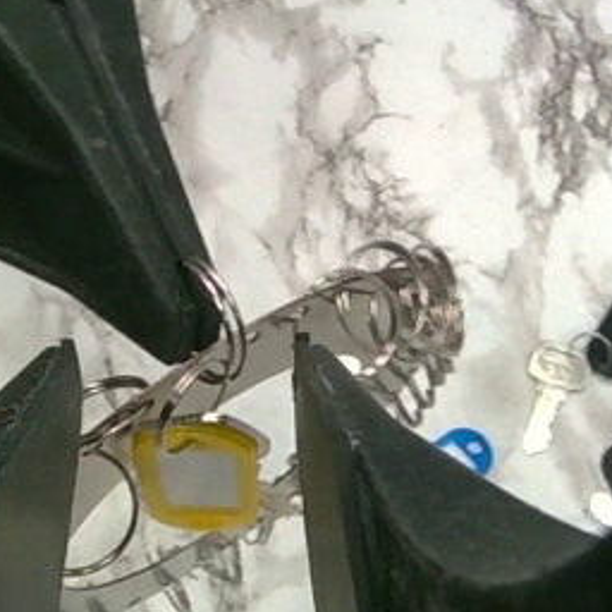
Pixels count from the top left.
Q: Estimate the yellow-tagged key located at 199,481's real width, not how big it looks in the image.
A: Roughly 21 mm.
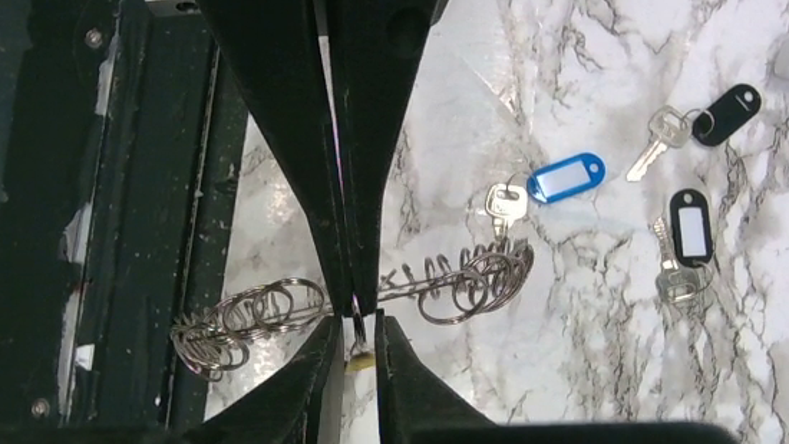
Q: Estimate the blue tag located at 577,174's real width, not how big it looks in the image.
A: Roughly 22 mm.
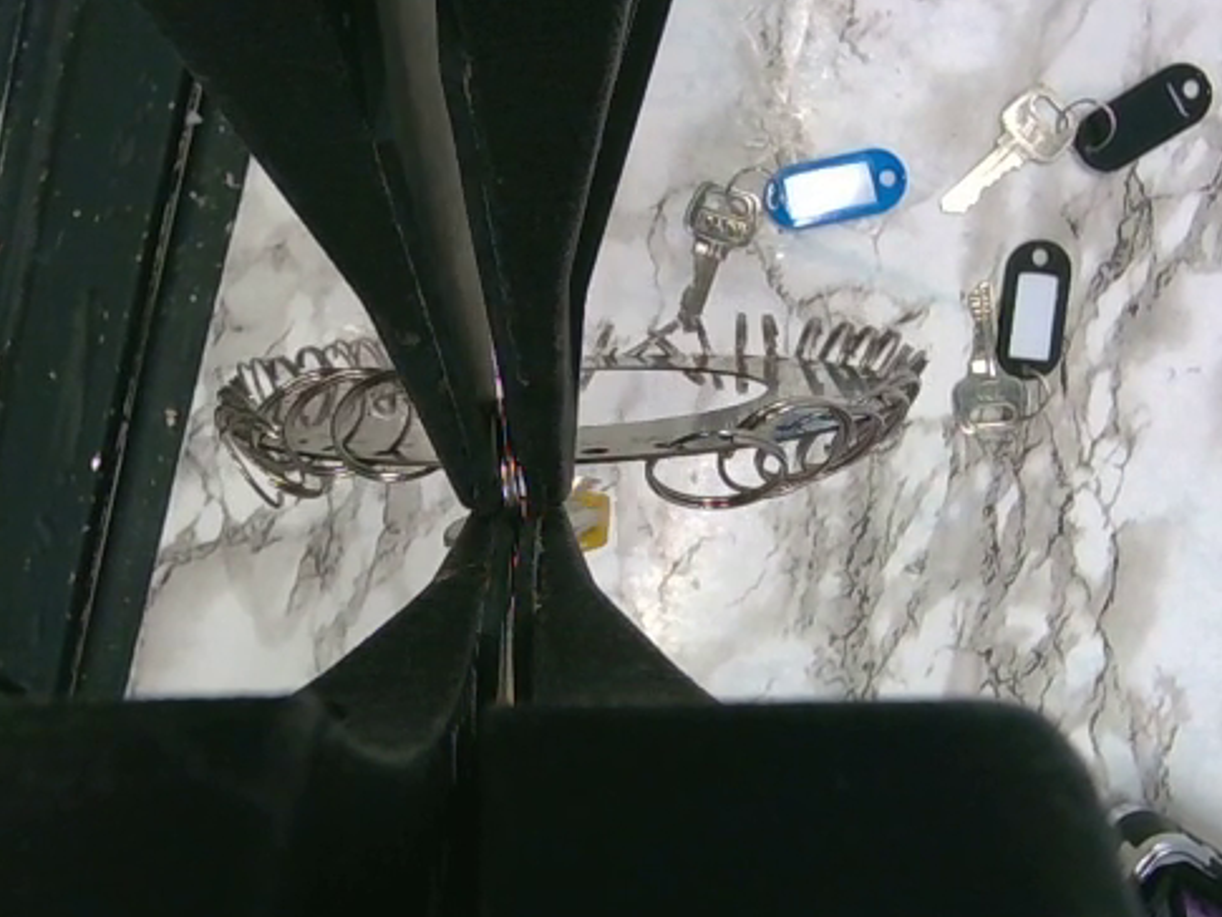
Q: Estimate the black tag located at 1170,102's real width, not how big it looks in the image.
A: Roughly 21 mm.
